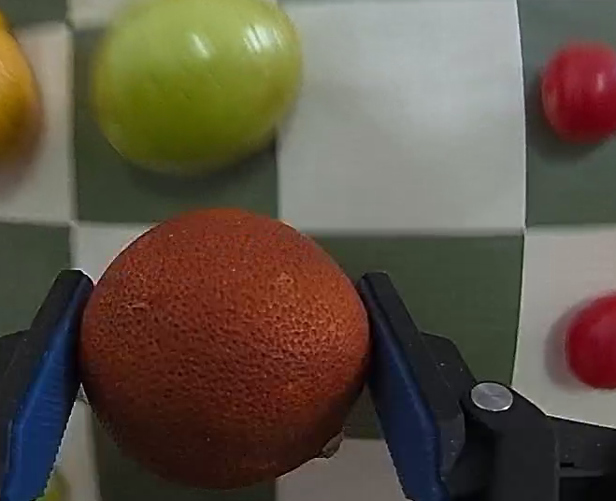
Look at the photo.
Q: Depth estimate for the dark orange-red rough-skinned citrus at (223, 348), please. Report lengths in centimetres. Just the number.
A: 8.0
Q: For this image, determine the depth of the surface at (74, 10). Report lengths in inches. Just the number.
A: 7.2
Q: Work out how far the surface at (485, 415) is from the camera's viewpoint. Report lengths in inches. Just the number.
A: 2.9
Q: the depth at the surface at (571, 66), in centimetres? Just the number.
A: 14.2
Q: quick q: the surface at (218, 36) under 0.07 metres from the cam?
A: No.
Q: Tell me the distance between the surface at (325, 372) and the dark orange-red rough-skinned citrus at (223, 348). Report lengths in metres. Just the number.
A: 0.015
